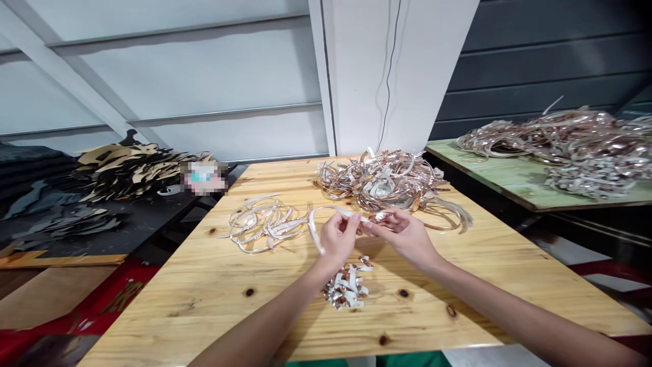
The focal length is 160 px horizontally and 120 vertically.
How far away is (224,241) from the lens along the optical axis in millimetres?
391

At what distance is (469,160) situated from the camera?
62.5 cm

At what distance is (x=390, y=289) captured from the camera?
271mm

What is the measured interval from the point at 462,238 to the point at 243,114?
3.189 ft

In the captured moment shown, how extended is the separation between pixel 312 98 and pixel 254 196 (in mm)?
562

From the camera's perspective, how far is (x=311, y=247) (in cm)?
36.1

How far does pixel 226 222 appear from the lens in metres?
0.45

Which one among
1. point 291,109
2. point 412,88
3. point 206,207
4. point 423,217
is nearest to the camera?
point 423,217

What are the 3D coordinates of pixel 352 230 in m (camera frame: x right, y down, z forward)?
(0.044, 0.110, 0.286)

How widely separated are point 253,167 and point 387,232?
72.5cm

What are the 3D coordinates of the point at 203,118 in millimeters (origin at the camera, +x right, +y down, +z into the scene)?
(-573, -403, 742)

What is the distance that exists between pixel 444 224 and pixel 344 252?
0.28 metres

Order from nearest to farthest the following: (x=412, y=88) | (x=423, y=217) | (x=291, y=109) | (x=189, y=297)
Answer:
(x=189, y=297)
(x=423, y=217)
(x=412, y=88)
(x=291, y=109)

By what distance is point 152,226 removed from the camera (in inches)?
17.09

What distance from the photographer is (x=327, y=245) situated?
0.885 ft

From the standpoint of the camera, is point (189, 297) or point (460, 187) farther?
point (460, 187)

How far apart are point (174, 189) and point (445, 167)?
1222 millimetres

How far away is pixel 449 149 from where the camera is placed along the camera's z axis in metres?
0.72

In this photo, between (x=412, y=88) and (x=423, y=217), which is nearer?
(x=423, y=217)

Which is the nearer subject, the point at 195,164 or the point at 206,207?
the point at 195,164

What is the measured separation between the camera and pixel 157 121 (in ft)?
2.35

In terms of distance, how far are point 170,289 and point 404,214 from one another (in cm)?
47.8

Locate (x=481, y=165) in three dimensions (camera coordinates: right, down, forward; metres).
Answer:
(0.560, -0.091, 0.585)
